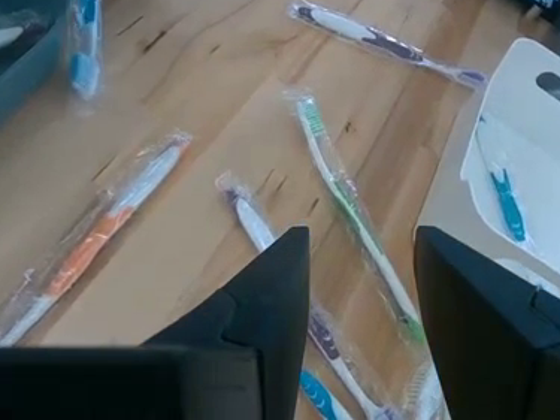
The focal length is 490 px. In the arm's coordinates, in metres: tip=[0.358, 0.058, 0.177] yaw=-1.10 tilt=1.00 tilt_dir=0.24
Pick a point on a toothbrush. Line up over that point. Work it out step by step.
Toothbrush: pixel (320, 398)
Spot straight below the gripper: (224, 384)
Gap right in the image ~ 0.052 m
Gap up in the image ~ -0.004 m
Image right, in the arm's axes = (cos(yaw), sin(yaw)) = (cos(-1.10), sin(-1.10)) = (0.454, -0.891)
Image up, in the arm's axes = (-sin(yaw), cos(yaw)) = (0.891, 0.454)
Move = gap right * image right + gap up * image up = 0.052 * (0.454, -0.891) + (-0.004) * (0.891, 0.454) = (0.020, -0.048) m
Target = tip + move = (0.358, 0.058) + (0.020, -0.048) = (0.378, 0.010) m
Length of the move = sqrt(0.020**2 + (-0.048)**2) = 0.052 m
Already lined up (within 0.02 m)? 0.052 >= 0.02, so no
